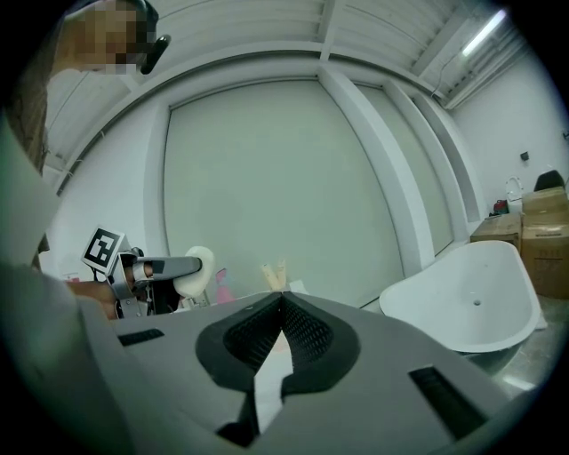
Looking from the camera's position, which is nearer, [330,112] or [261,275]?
[261,275]

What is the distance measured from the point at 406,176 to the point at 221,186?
130.5 cm

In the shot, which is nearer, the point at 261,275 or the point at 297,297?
the point at 297,297

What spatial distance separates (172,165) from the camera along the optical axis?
82.3 cm

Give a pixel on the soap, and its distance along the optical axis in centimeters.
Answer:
(193,285), 18.8 centimeters

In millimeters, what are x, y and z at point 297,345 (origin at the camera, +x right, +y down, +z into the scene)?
(8, 84, 77)

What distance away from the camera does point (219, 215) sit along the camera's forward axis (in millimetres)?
787

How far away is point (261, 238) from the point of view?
0.782 metres

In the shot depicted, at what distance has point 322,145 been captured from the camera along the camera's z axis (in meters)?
0.924

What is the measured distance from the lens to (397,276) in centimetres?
80.1

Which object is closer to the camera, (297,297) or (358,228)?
(297,297)

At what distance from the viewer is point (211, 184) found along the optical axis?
816 mm

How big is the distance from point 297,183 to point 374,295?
93.5cm

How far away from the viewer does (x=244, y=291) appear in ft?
2.375

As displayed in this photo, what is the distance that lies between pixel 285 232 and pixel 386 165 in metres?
0.885

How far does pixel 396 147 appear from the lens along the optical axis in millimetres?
777

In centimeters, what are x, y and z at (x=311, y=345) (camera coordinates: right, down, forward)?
(1.6, 7.2, 6.5)

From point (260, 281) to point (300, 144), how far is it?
38.68 inches
